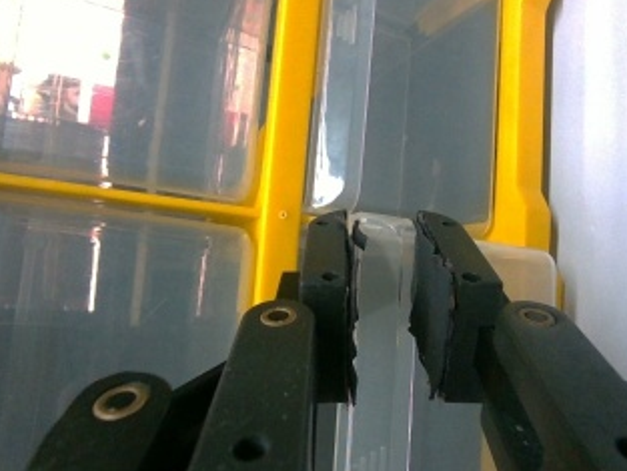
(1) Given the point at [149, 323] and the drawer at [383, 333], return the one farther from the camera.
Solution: point at [149, 323]
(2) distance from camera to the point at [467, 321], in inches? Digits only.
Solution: 3.0
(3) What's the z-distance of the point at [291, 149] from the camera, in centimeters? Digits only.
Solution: 13.1
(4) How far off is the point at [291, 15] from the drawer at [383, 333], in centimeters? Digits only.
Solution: 10.1
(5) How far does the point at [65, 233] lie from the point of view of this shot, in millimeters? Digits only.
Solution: 112
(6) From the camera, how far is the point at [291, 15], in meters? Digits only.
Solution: 0.134
